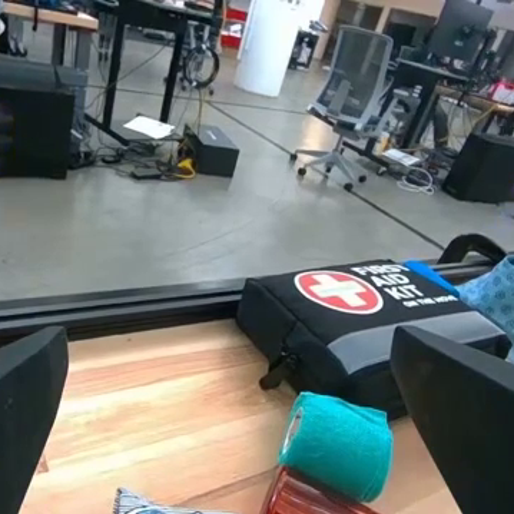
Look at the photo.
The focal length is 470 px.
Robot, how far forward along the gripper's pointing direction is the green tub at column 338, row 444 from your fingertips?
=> 0.106 meters.
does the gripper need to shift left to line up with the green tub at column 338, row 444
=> No.
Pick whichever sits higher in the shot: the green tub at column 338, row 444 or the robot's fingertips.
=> The robot's fingertips.
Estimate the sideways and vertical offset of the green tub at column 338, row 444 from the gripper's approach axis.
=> Right: 0.069 meters, then down: 0.124 meters.
